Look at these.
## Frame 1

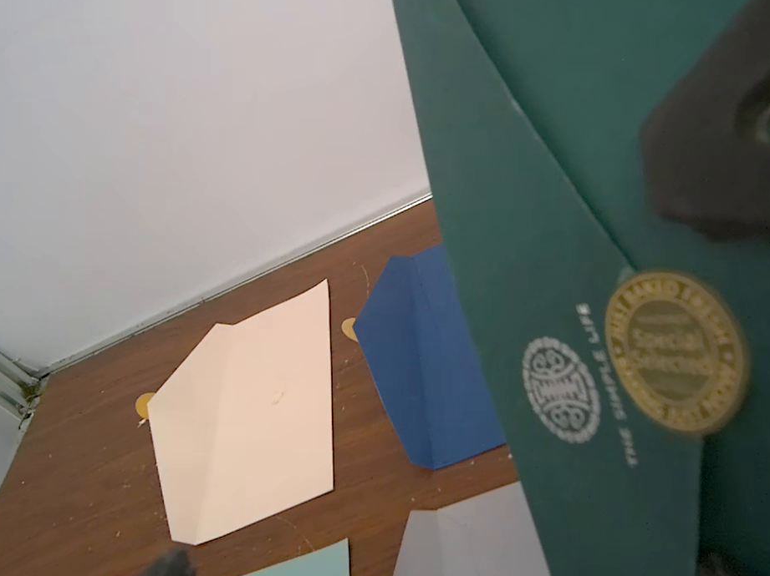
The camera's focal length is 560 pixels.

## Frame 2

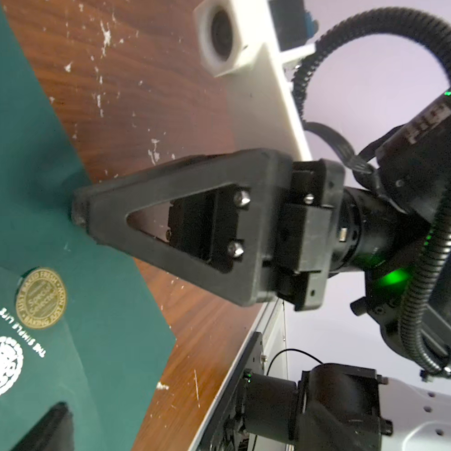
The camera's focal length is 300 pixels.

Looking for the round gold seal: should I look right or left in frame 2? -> Left
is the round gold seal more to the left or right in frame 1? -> Right
